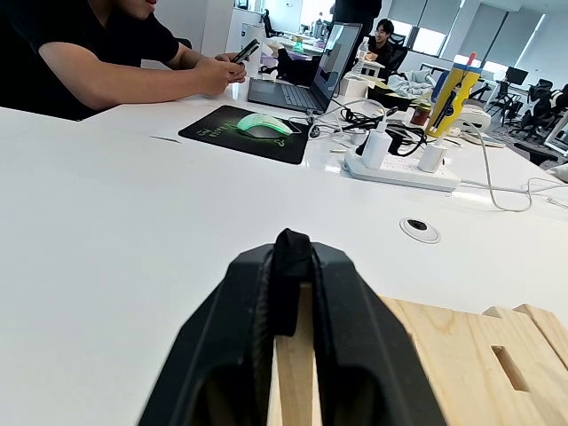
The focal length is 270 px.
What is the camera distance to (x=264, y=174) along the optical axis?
45.0cm

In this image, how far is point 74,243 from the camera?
0.254 m

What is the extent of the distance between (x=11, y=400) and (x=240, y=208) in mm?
262

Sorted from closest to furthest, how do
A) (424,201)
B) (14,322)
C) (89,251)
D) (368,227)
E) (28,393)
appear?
(28,393) < (14,322) < (89,251) < (368,227) < (424,201)

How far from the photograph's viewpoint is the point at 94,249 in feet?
0.829

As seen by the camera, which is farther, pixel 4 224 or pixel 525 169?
pixel 525 169

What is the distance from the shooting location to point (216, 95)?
0.785 metres

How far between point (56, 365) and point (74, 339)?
0.061 ft

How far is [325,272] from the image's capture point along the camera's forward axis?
0.075m

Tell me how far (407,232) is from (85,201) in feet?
1.334

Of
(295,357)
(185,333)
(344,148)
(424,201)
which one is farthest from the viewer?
(344,148)

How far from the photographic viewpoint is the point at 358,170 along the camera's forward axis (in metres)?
0.508

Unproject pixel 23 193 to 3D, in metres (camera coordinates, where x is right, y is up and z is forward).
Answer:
(-0.292, 0.044, 0.293)

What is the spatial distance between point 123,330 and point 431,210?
458 mm

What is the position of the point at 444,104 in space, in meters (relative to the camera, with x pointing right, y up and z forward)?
(0.478, 0.398, 0.833)

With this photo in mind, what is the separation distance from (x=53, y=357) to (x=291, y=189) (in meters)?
0.330

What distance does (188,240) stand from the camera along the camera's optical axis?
0.289 metres

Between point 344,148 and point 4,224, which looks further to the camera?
point 344,148

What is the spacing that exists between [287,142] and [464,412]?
54.1 cm

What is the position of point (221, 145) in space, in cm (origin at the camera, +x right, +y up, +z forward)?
(-13.1, 16.9, 51.5)

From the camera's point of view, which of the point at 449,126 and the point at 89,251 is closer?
the point at 89,251

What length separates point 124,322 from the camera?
20.5 centimetres

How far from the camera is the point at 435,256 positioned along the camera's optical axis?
35.2cm
